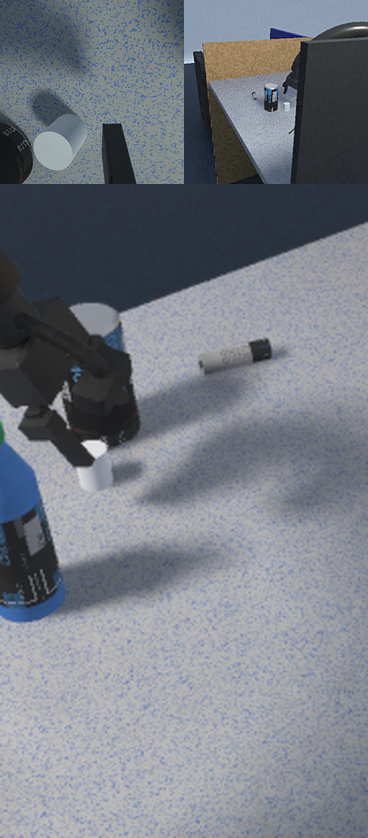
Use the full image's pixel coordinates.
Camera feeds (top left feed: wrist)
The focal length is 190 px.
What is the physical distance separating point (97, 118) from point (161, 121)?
4.9cm

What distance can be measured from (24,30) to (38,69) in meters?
0.033

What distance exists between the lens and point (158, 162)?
15.3 centimetres

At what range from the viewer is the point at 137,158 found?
15.6 cm

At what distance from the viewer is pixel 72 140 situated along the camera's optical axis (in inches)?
5.23

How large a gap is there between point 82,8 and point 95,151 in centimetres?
11.4

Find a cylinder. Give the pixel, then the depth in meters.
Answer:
(60, 142), 0.129 meters

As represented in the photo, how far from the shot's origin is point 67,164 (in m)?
0.132

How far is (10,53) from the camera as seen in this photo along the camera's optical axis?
0.163 metres

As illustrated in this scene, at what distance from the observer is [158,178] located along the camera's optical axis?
0.156m

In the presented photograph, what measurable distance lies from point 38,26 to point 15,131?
93 millimetres

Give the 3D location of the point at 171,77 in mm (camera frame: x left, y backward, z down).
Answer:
(-55, -136, -10)

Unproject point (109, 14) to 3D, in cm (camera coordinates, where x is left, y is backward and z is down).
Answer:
(-1.2, -13.6, -5.4)

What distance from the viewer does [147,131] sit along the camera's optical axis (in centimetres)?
14.9

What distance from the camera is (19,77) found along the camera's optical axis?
0.166 m

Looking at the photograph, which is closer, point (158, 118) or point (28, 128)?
point (158, 118)
